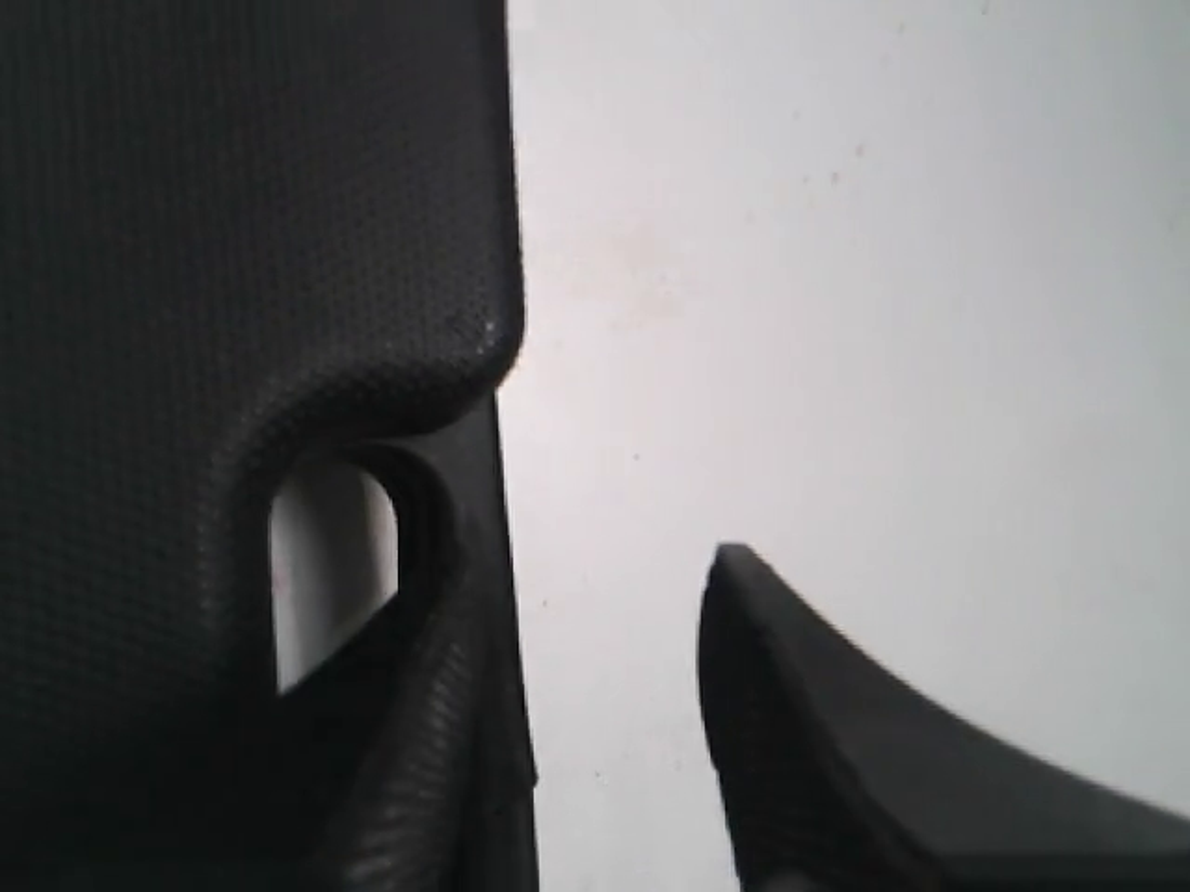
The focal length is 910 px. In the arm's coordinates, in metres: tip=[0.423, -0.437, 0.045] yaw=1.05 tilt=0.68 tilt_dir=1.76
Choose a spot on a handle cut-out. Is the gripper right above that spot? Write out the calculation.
Handle cut-out: pixel (326, 567)
Going straight down, the gripper lands at: (405, 583)
Gap right in the picture ≈ -0.018 m
Gap up in the picture ≈ 0.006 m
Picture right, in the arm's axes = (cos(yaw), sin(yaw)) = (cos(1.05), sin(1.05)) = (0.498, 0.867)
Picture up, in the arm's axes = (-sin(yaw), cos(yaw)) = (-0.867, 0.498)
Move = gap right × picture right + gap up × picture up = -0.018 × (0.498, 0.867) + 0.006 × (-0.867, 0.498) = (-0.014, -0.013) m
New position = tip + move = (0.423, -0.437) + (-0.014, -0.013) = (0.409, -0.450) m
Distance to move = √((-0.014)² + (-0.013)²) = 0.019 m
Lined up (within 0.02 m)? 0.019 < 0.02, so yes
